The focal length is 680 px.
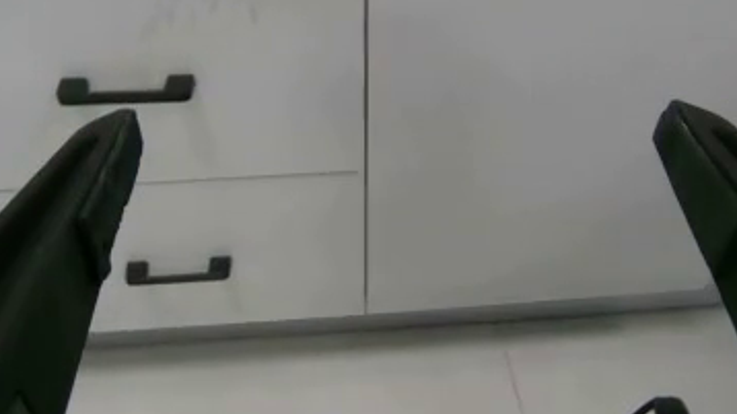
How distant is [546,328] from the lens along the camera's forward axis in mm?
866

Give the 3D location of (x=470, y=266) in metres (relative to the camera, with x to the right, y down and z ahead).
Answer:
(0.105, 0.061, 0.710)

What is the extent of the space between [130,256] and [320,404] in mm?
287

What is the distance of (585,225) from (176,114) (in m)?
0.410

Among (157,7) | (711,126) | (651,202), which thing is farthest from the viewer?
(651,202)

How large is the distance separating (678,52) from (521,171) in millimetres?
165

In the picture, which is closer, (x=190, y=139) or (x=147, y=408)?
(x=190, y=139)

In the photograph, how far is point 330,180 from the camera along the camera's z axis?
1.999 ft

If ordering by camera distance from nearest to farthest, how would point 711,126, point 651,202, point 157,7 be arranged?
1. point 711,126
2. point 157,7
3. point 651,202

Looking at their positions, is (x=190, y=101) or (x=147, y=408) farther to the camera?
(x=147, y=408)

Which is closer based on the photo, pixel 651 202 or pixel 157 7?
pixel 157 7

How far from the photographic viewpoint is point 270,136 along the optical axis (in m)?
0.570

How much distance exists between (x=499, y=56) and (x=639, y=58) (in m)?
0.118

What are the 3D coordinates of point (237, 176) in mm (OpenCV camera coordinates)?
(-116, -28, 597)

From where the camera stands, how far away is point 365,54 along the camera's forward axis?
52.5 centimetres

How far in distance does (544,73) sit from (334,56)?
17.3 centimetres

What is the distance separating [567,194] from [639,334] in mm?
312

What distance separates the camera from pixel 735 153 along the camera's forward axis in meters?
0.109

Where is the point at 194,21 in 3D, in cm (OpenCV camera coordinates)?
(-12.9, -13.8, 49.2)

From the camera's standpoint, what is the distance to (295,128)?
56.7 cm

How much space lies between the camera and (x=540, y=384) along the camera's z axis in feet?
2.682

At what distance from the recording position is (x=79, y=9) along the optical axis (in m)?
0.480

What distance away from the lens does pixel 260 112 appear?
552mm
